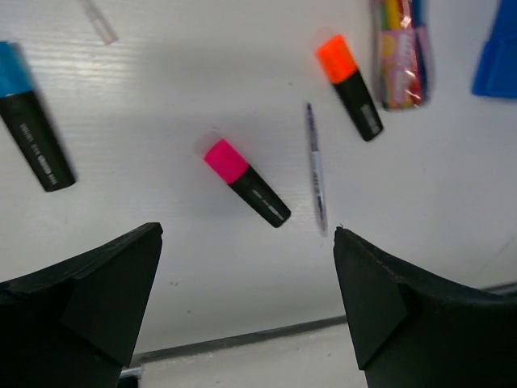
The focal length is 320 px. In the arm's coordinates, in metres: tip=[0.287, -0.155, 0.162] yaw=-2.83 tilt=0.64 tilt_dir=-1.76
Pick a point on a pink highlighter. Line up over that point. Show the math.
Pink highlighter: at (224, 161)
Spot straight below the gripper: (195, 164)
Offset right in the picture: about 0.023 m
Offset up in the picture: about 0.004 m
Picture right, in the arm's axes = (cos(yaw), sin(yaw)) = (cos(-2.83), sin(-2.83)) = (-0.952, -0.307)
Picture up, in the arm's axes = (-sin(yaw), cos(yaw)) = (0.307, -0.952)
Move = offset right * picture right + offset up * picture up = 0.023 * (-0.952, -0.307) + 0.004 * (0.307, -0.952) = (-0.021, -0.011) m
New position = tip + move = (0.287, -0.155) + (-0.021, -0.011) = (0.266, -0.166) m
Length of the move = sqrt((-0.021)^2 + (-0.011)^2) = 0.024 m
Already lined up (within 0.02 m)? 0.024 >= 0.02, so no
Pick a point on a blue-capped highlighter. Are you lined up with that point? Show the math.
Blue-capped highlighter: at (22, 113)
Spot straight below the gripper: (195, 164)
Offset right in the picture: about -0.119 m
Offset up in the picture: about 0.047 m
Picture right, in the arm's axes = (cos(yaw), sin(yaw)) = (cos(-2.83), sin(-2.83)) = (-0.952, -0.307)
Picture up, in the arm's axes = (-sin(yaw), cos(yaw)) = (0.307, -0.952)
Move = offset right * picture right + offset up * picture up = -0.119 * (-0.952, -0.307) + 0.047 * (0.307, -0.952) = (0.128, -0.008) m
New position = tip + move = (0.287, -0.155) + (0.128, -0.008) = (0.415, -0.163) m
Length of the move = sqrt(0.128^2 + (-0.008)^2) = 0.128 m
Lined up (within 0.02 m)? 0.128 >= 0.02, so no
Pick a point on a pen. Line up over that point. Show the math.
Pen: at (317, 167)
Spot straight below the gripper: (195, 164)
Offset right in the picture: about 0.121 m
Offset up in the picture: about -0.010 m
Picture right, in the arm's axes = (cos(yaw), sin(yaw)) = (cos(-2.83), sin(-2.83)) = (-0.952, -0.307)
Picture up, in the arm's axes = (-sin(yaw), cos(yaw)) = (0.307, -0.952)
Move = offset right * picture right + offset up * picture up = 0.121 * (-0.952, -0.307) + (-0.010) * (0.307, -0.952) = (-0.118, -0.028) m
New position = tip + move = (0.287, -0.155) + (-0.118, -0.028) = (0.169, -0.183) m
Length of the move = sqrt((-0.118)^2 + (-0.028)^2) = 0.121 m
Already lined up (within 0.02 m)? 0.121 >= 0.02, so no
